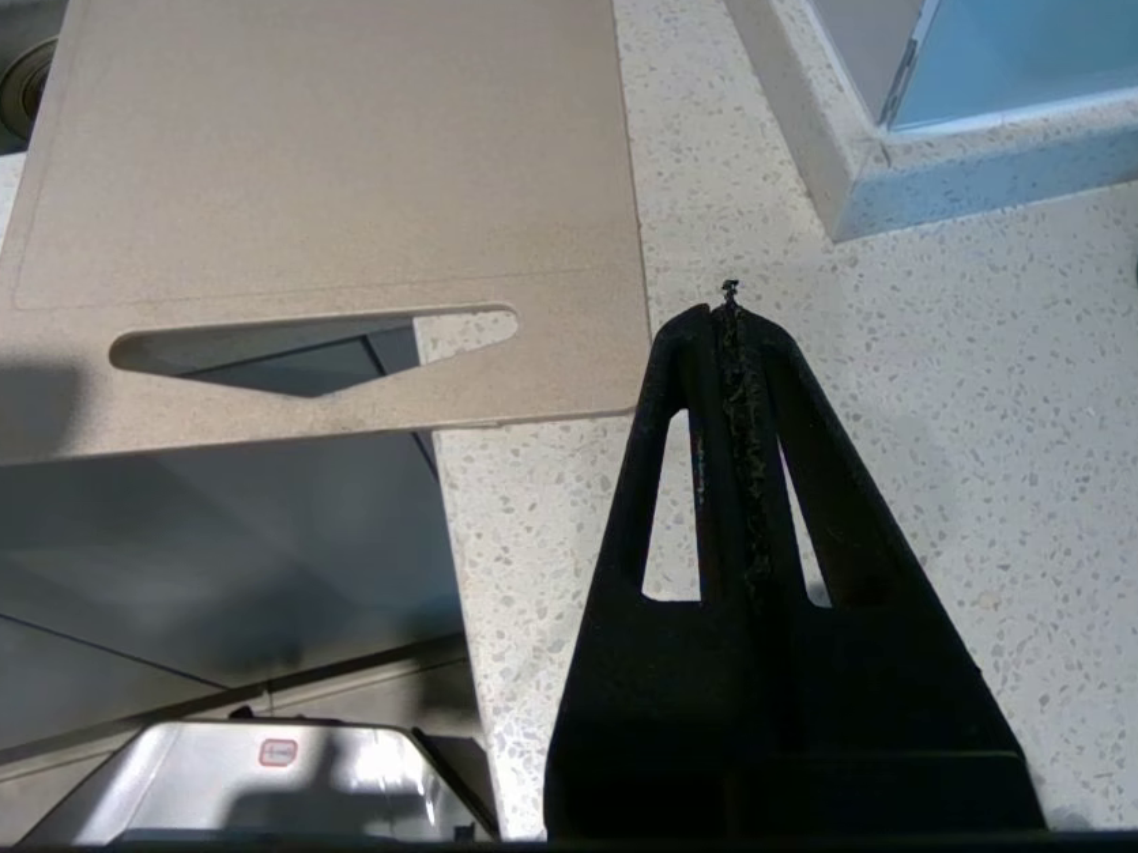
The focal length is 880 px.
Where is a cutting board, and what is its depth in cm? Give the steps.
Position in the image: (330, 147)
Opposite edges: (25, 171), (623, 123)
Span in the image = √((623 - 25)² + (171 - 123)²) = 600 px
Actual span ≈ 25.0 cm
Depth = focal length · actual span / span in the image = 880 · 25.0 / 600 = 36.7 cm
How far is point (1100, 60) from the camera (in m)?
0.332
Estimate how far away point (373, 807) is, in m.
0.779
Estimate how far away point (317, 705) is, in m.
1.043
